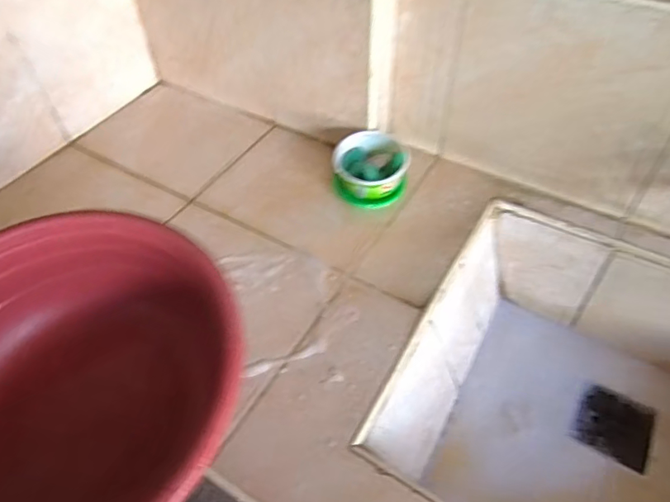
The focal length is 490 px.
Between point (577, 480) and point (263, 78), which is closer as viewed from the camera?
point (577, 480)

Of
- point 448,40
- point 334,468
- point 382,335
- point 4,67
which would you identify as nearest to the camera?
point 334,468

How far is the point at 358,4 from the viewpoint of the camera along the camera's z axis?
2.219ft

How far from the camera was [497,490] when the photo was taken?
662mm

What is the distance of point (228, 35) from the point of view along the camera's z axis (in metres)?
0.855

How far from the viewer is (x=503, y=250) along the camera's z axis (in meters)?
0.820

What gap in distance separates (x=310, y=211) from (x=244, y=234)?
0.109 m

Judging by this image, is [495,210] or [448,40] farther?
[495,210]

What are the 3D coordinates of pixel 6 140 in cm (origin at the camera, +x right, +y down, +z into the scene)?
(-55.6, -18.6, 82.7)

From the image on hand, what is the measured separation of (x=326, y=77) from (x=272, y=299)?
0.380 metres

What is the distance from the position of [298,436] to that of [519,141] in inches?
21.37

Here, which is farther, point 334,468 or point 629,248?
point 629,248

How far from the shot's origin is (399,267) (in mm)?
704

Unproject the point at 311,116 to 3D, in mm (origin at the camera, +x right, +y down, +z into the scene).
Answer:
(-41, -242, 876)

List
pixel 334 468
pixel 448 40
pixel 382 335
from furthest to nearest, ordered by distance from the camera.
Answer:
pixel 448 40, pixel 382 335, pixel 334 468

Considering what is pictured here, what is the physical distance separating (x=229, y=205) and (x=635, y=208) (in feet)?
2.048

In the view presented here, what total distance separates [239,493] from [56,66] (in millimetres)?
771

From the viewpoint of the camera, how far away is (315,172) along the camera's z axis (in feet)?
2.750

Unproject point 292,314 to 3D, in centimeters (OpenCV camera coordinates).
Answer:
(-5.6, 8.5, 65.3)

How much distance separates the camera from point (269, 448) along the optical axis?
1.773ft

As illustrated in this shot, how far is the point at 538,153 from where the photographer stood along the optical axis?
75.6cm

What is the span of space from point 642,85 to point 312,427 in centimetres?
57.4

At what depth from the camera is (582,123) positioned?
0.681 m
